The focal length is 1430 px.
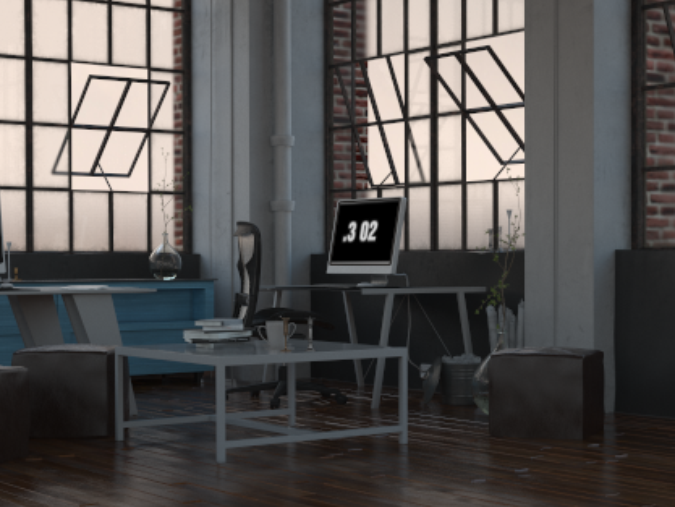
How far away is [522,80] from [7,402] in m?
35.2

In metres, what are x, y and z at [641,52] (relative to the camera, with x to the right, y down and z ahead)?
(1.70, -1.12, 7.93)

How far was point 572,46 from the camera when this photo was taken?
7952 millimetres

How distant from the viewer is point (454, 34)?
9315 mm

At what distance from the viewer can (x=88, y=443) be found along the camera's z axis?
22.1 ft

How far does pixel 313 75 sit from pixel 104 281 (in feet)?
7.14

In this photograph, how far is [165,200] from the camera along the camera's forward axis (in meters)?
10.7

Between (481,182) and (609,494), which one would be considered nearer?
(609,494)

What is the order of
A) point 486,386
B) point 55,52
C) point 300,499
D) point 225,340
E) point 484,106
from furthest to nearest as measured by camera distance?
point 55,52
point 484,106
point 486,386
point 225,340
point 300,499

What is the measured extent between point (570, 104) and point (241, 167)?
2993mm

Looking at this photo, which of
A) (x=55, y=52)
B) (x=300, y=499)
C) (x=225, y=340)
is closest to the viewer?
(x=300, y=499)

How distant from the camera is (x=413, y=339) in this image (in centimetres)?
938

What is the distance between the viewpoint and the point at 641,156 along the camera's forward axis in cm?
793

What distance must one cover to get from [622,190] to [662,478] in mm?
2761

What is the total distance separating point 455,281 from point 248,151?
196 cm

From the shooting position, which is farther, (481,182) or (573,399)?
(481,182)

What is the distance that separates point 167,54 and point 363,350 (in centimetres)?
486

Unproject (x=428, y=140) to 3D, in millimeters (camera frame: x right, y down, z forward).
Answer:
(605, -752, 9537)

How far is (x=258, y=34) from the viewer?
10.2 m

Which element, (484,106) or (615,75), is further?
(484,106)

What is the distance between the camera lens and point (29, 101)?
33.1 feet

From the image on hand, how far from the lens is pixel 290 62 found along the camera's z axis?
33.4ft

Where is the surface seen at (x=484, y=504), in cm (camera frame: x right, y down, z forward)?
(51, 87, 495)
